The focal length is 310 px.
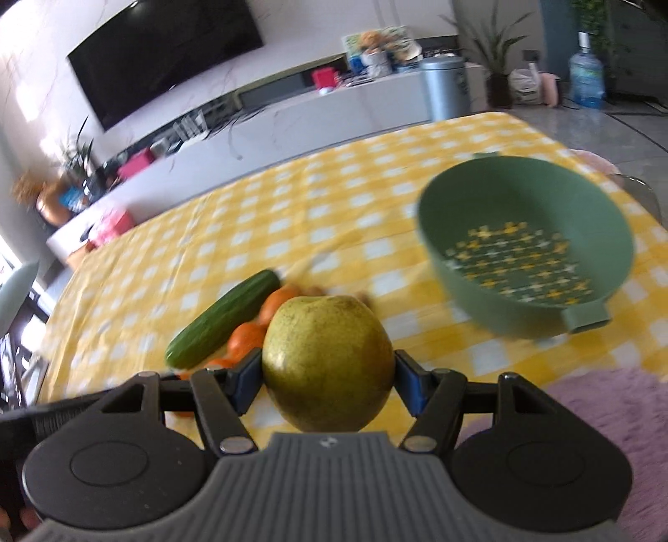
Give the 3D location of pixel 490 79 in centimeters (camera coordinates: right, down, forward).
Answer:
(100.5, -125.2, 146.1)

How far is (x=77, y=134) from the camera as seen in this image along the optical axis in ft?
4.979

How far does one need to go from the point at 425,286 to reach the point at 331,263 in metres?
0.114

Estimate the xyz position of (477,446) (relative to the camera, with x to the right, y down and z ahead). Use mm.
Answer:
(31, 34, 53)

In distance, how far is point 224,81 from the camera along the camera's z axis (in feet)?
5.112

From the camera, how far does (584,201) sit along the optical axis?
222 mm

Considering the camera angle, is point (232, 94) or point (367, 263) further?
point (232, 94)

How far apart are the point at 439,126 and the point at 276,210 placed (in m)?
0.378

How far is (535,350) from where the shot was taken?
21.3 cm

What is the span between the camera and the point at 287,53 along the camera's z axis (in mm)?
1487

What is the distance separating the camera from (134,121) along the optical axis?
1603 mm

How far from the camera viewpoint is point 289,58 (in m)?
1.515

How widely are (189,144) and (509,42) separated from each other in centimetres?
201.6

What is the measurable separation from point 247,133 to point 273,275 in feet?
5.078

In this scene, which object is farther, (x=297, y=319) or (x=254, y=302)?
(x=254, y=302)

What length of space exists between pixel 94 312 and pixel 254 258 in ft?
1.160

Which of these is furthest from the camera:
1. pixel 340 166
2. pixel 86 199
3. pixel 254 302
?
pixel 86 199

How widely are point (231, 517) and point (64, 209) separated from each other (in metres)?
2.677

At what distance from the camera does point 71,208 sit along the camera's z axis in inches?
68.63

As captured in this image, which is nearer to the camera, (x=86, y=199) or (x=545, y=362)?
(x=545, y=362)

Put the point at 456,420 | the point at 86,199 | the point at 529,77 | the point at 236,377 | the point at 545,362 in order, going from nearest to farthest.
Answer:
the point at 456,420 → the point at 236,377 → the point at 545,362 → the point at 529,77 → the point at 86,199

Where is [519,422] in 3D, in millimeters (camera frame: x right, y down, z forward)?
(45, 33, 58)

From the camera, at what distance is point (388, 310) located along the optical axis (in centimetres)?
29.0
